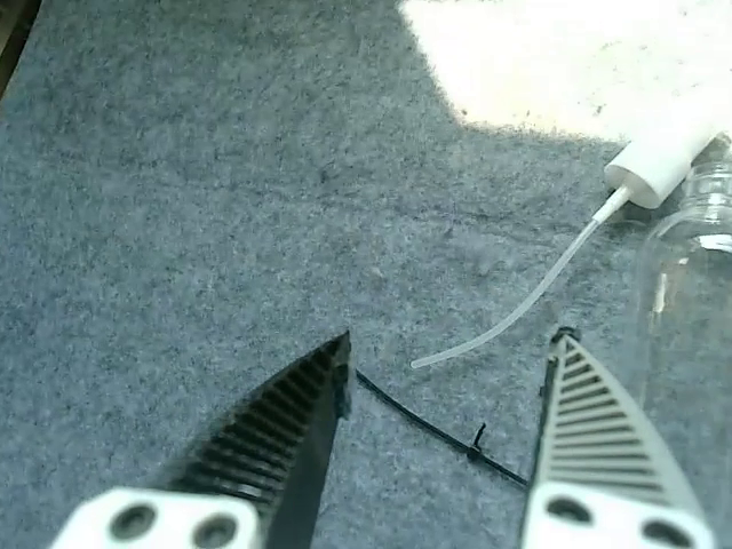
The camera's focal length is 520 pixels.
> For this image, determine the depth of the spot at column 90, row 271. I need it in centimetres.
29.8 centimetres.
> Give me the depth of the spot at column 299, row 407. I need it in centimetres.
10.6 centimetres.
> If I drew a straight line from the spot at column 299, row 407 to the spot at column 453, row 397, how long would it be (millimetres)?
113 millimetres.
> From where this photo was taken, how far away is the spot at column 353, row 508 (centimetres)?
21.1 centimetres.
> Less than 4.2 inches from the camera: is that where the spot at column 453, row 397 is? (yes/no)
No.
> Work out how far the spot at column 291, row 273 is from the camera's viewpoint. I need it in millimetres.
247 millimetres.
